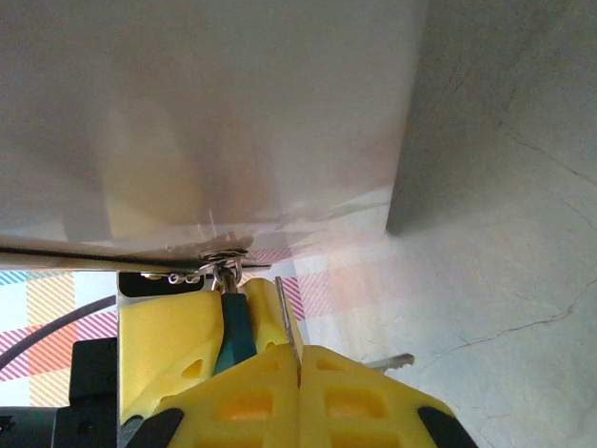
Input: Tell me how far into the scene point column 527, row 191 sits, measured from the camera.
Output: Approximately 11.3 cm.
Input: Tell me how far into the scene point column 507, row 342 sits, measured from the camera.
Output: Approximately 13.4 cm.
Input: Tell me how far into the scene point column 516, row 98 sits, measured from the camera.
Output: Approximately 11.1 cm.
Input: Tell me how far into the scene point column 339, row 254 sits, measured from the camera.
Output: Approximately 35.0 cm.
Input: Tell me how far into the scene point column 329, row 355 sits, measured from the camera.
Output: Approximately 8.3 cm.
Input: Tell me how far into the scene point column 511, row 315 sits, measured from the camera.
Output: Approximately 13.0 cm.
